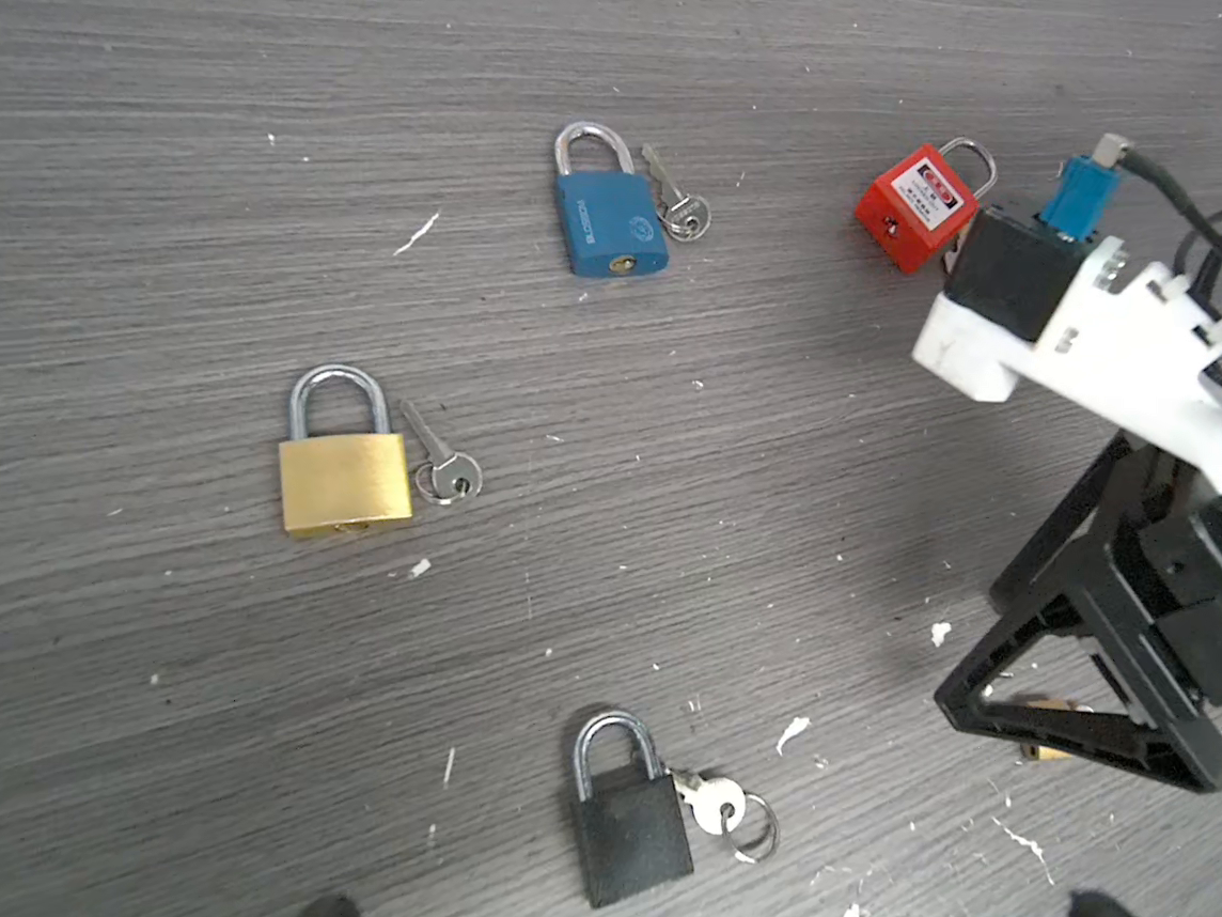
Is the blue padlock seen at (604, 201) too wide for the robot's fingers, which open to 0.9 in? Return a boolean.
true
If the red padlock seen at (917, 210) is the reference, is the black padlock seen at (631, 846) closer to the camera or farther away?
closer
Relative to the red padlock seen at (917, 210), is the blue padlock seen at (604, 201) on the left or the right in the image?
left
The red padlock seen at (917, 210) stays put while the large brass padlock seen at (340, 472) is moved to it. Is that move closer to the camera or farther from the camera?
farther
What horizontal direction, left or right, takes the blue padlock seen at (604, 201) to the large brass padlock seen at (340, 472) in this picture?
left
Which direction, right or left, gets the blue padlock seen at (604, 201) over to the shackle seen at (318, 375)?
left
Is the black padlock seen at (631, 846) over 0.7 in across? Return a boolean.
true
